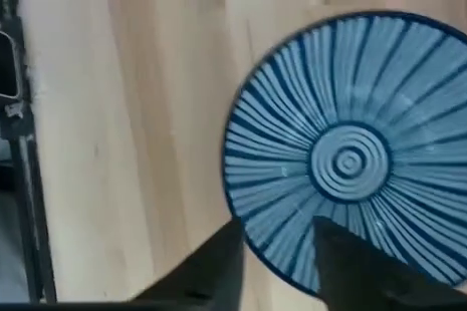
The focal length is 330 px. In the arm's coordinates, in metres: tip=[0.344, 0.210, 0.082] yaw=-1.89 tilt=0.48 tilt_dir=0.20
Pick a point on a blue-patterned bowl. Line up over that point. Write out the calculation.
Blue-patterned bowl: at (379, 138)
Spot straight below the gripper: (303, 223)
Offset right in the image: about 0.037 m
Offset up in the image: about 0.044 m
Image right, in the arm's axes = (cos(yaw), sin(yaw)) = (cos(-1.89), sin(-1.89)) = (-0.314, -0.949)
Image up, in the arm's axes = (-sin(yaw), cos(yaw)) = (0.949, -0.314)
Move = offset right * image right + offset up * image up = 0.037 * (-0.314, -0.949) + 0.044 * (0.949, -0.314) = (0.030, -0.049) m
Goal = tip + move = (0.344, 0.210) + (0.030, -0.049) = (0.374, 0.161) m
Distance to move = sqrt(0.030^2 + (-0.049)^2) = 0.057 m
Lined up before the move (within 0.02 m)? 0.057 >= 0.02, so no
